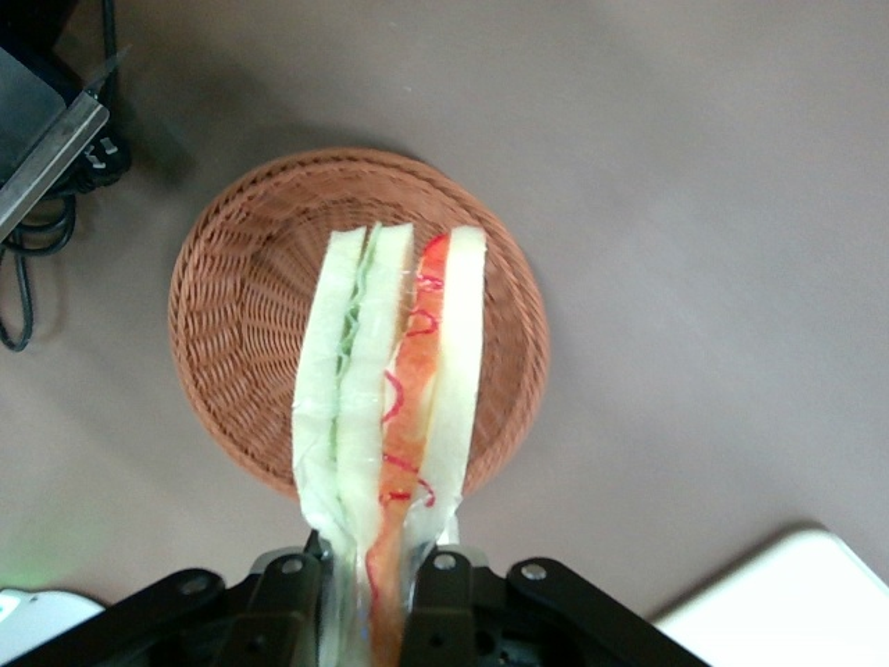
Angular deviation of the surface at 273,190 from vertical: 29°
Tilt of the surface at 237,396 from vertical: 35°
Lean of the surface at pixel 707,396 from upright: 90°
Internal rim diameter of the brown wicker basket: 26.7 centimetres
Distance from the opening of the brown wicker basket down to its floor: 4.3 centimetres
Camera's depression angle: 72°
